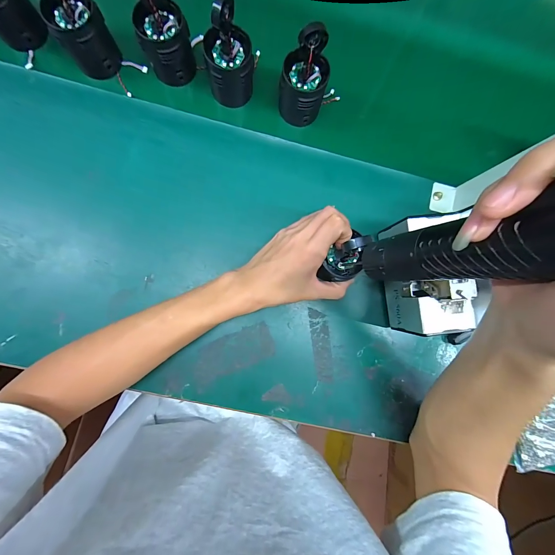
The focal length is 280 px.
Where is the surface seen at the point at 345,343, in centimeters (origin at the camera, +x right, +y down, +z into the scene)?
(8.8, 8.5, 36.6)

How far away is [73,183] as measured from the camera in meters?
0.350

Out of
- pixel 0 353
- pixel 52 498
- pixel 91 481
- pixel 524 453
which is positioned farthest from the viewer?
pixel 524 453

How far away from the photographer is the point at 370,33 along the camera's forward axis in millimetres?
648

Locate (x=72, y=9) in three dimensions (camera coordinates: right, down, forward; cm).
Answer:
(-22.2, -29.0, 30.6)

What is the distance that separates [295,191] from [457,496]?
36.8 centimetres

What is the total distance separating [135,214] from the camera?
1.148ft

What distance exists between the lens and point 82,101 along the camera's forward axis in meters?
0.350

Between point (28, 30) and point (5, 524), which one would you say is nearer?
point (5, 524)

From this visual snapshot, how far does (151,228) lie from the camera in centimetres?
34.9

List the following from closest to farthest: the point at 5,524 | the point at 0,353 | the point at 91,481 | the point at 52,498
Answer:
the point at 5,524 → the point at 52,498 → the point at 91,481 → the point at 0,353

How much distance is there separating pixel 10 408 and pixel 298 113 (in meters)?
0.410

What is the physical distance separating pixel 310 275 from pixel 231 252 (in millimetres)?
128

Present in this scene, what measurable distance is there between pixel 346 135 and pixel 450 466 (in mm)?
798

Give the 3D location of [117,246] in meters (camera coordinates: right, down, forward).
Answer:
(-0.196, -0.038, 0.347)

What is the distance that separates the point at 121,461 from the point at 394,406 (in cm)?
32.9

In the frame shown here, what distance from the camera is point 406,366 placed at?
368 mm

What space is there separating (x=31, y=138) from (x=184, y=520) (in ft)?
1.483

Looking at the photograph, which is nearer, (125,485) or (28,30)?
(125,485)

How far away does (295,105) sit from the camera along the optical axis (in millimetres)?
346

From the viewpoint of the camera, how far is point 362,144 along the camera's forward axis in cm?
83.4

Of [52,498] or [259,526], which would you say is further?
[259,526]

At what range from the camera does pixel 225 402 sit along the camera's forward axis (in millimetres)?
349
